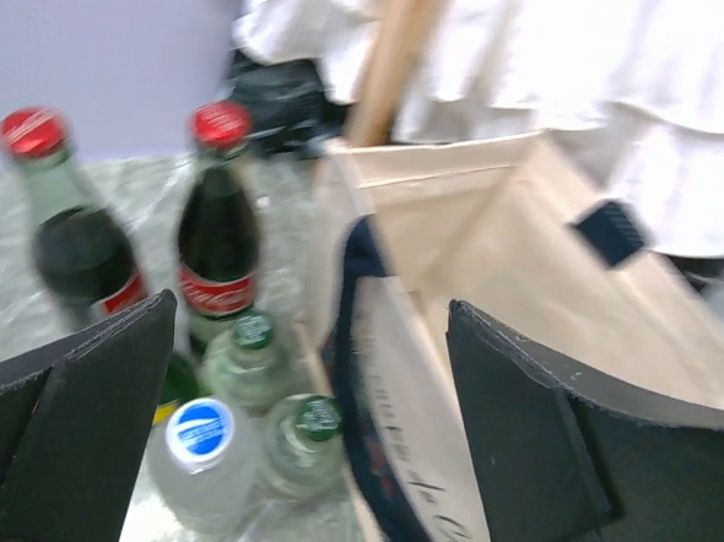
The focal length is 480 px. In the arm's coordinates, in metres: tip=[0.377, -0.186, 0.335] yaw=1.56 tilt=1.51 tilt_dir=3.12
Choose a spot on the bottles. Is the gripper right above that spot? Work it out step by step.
Bottles: at (246, 372)
Going straight down, the gripper lands at: (256, 462)
Gap right in the image ≈ -0.015 m
Gap up in the image ≈ 0.050 m
Image right, in the arm's axes = (cos(yaw), sin(yaw)) = (cos(1.56), sin(1.56)) = (0.011, 1.000)
Image up, in the arm's axes = (-sin(yaw), cos(yaw)) = (-1.000, 0.011)
Move = gap right × image right + gap up × image up = -0.015 × (0.011, 1.000) + 0.050 × (-1.000, 0.011) = (-0.050, -0.014) m
Goal = tip + move = (0.377, -0.186) + (-0.050, -0.014) = (0.327, -0.200) m
Length of the move = √((-0.050)² + (-0.014)²) = 0.052 m
Lined up (within 0.02 m)? 0.052 ≥ 0.02, so no
